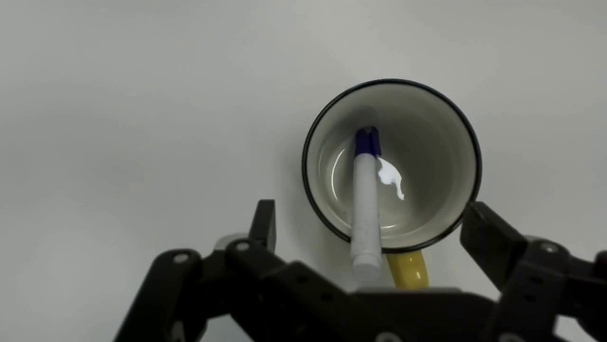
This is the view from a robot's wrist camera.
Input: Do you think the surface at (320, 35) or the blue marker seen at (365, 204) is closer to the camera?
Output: blue marker seen at (365, 204)
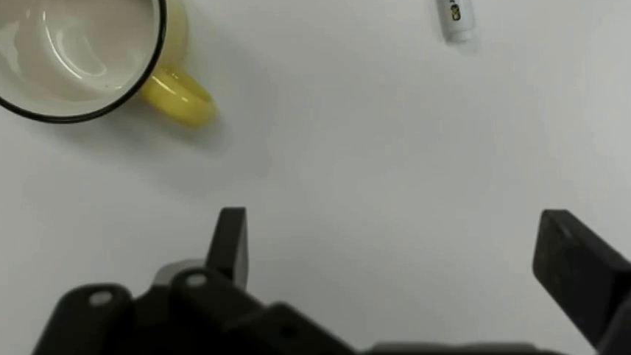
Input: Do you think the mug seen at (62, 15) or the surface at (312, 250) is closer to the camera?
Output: mug seen at (62, 15)
